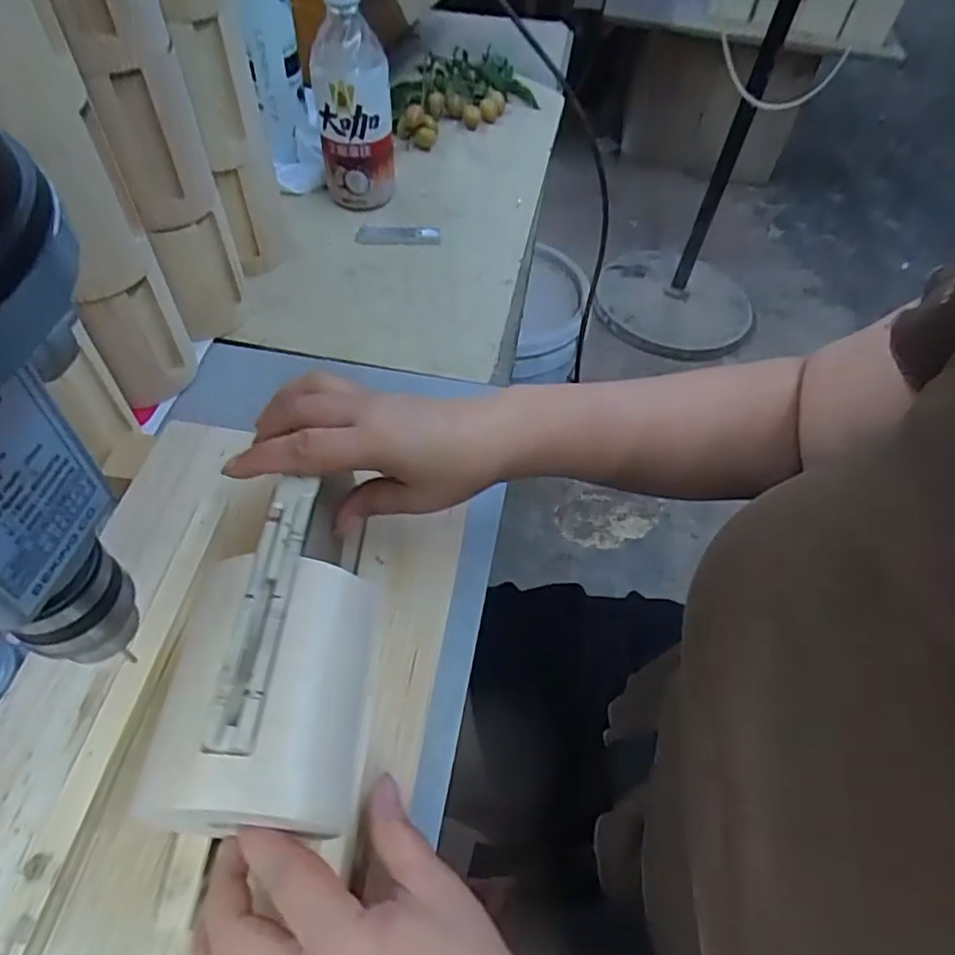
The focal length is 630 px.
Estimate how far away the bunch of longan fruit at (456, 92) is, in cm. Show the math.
Edge pixels: (395, 134), (526, 85)
True span: about 16.2 cm
Span in the image = sqrt((526 - 395)^2 + (134 - 85)^2) = 140 px
Distance = focal length * true span / span in the image = 630 * 16.2 / 140 = 72.9 cm
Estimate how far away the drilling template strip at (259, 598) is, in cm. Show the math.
Edge pixels: (298, 478), (224, 755)
True span: about 11.8 cm
Span in the image = sqrt((298 - 224)^2 + (755 - 478)^2) = 287 px
Distance = focal length * true span / span in the image = 630 * 11.8 / 287 = 25.9 cm
